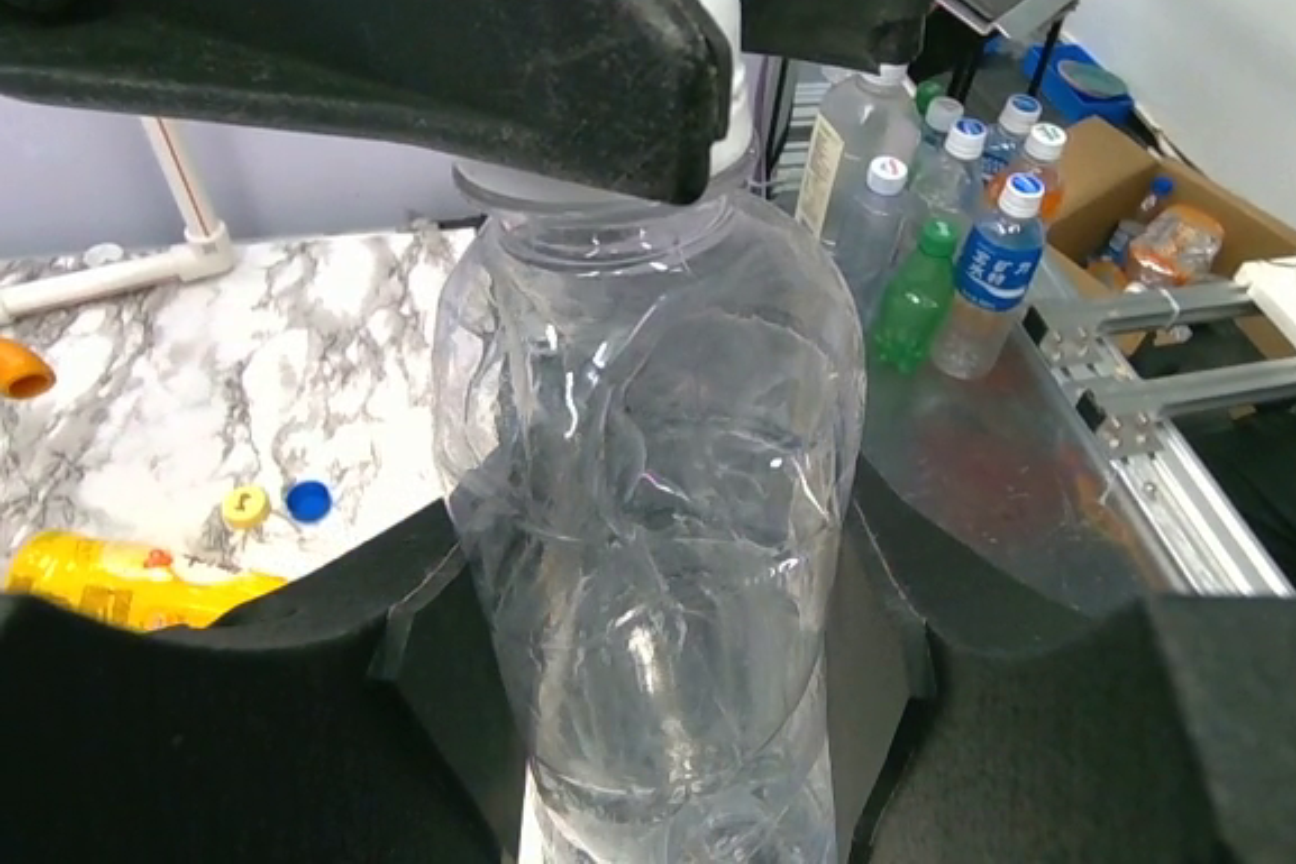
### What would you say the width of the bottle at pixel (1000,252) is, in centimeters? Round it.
6 centimeters

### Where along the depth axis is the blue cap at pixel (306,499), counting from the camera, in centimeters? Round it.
66 centimeters

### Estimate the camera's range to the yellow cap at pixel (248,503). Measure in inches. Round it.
26 inches

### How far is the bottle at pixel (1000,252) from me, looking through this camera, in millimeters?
719 millimeters

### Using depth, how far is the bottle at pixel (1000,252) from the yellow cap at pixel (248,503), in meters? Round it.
0.62 meters

